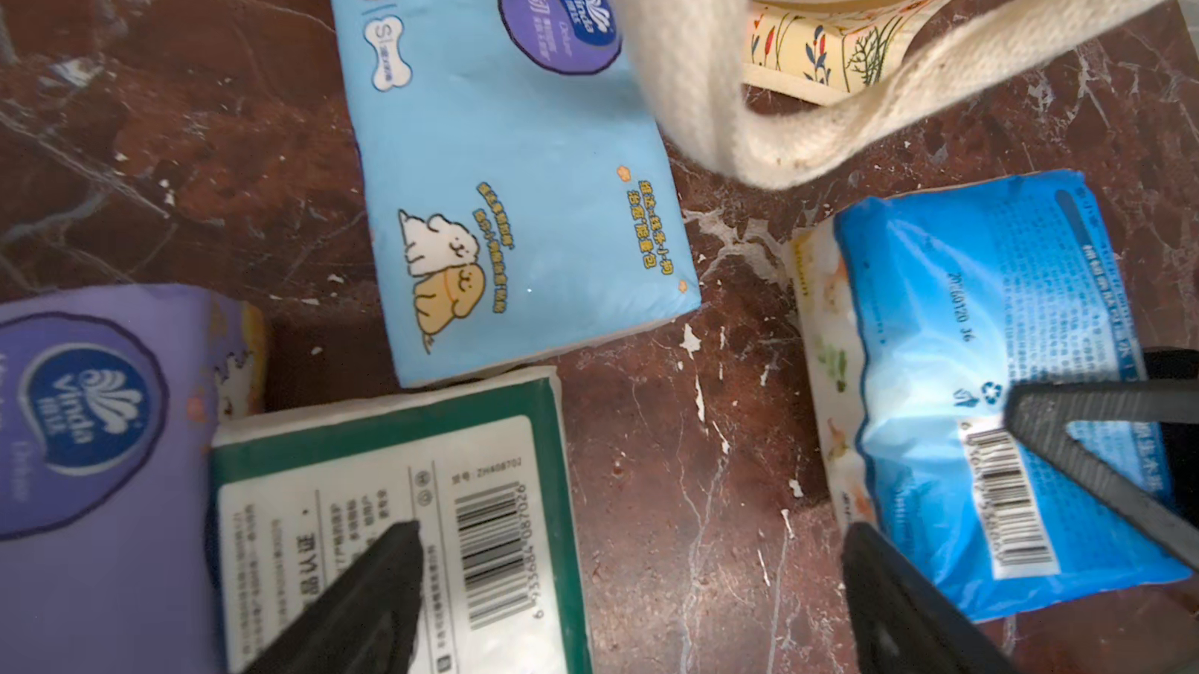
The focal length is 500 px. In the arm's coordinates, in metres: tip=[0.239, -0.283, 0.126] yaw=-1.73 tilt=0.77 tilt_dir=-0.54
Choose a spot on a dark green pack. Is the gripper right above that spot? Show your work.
Dark green pack: pixel (486, 472)
Where the gripper would land: (568, 496)
Error right in the picture ≈ -0.025 m
Error up in the picture ≈ 0.008 m
Picture right, in the arm's axes = (cos(yaw), sin(yaw)) = (cos(-1.73), sin(-1.73)) = (-0.159, -0.987)
Picture up, in the arm's axes = (-sin(yaw), cos(yaw)) = (0.987, -0.159)
Move = error right × picture right + error up × picture up = -0.025 × (-0.159, -0.987) + 0.008 × (0.987, -0.159) = (0.012, 0.023) m
Goal = tip + move = (0.239, -0.283) + (0.012, 0.023) = (0.251, -0.260) m
Distance to move = √(0.012² + 0.023²) = 0.026 m
Lined up (within 0.02 m)? 0.026 ≥ 0.02, so no
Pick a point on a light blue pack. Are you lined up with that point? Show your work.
Light blue pack: pixel (514, 158)
Where the gripper would land: (568, 496)
Error right in the picture ≈ -0.022 m
Error up in the picture ≈ 0.096 m
Picture right, in the arm's axes = (cos(yaw), sin(yaw)) = (cos(-1.73), sin(-1.73)) = (-0.159, -0.987)
Picture up, in the arm's axes = (-sin(yaw), cos(yaw)) = (0.987, -0.159)
Move = error right × picture right + error up × picture up = -0.022 × (-0.159, -0.987) + 0.096 × (0.987, -0.159) = (0.098, 0.006) m
Goal = tip + move = (0.239, -0.283) + (0.098, 0.006) = (0.337, -0.277) m
Distance to move = √(0.098² + 0.006²) = 0.098 m
Lined up (within 0.02 m)? 0.098 ≥ 0.02, so no
